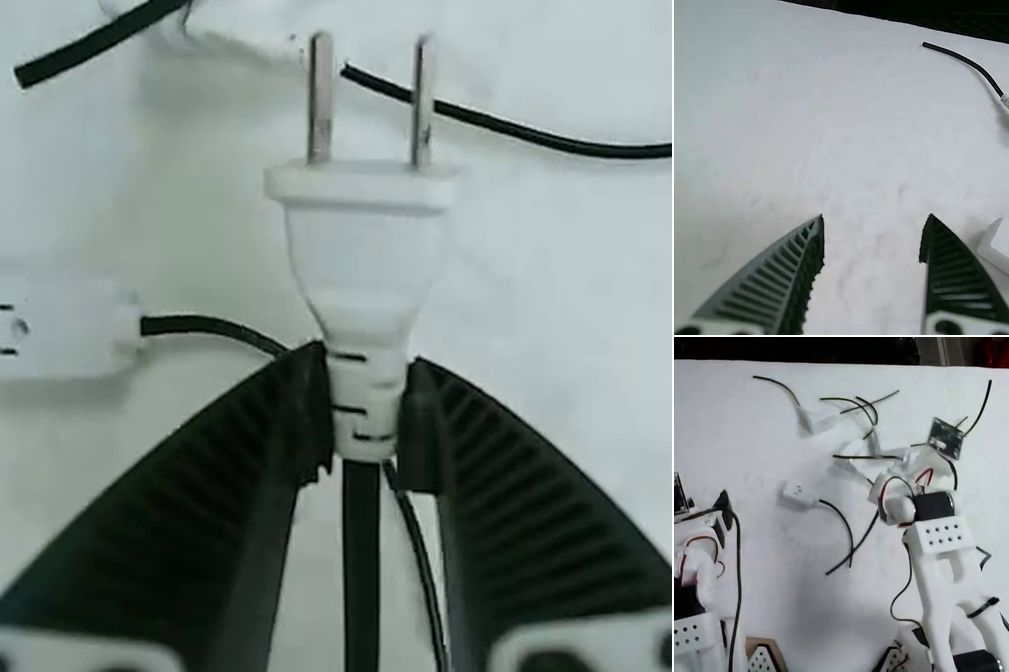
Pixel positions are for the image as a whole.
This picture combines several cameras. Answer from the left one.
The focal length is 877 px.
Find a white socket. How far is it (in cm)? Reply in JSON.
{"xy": [41, 329], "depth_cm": 25.6}
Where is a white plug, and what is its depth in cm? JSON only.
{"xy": [359, 223], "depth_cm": 11.9}
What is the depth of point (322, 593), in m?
0.239
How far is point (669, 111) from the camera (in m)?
0.202
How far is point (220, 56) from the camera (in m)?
0.246
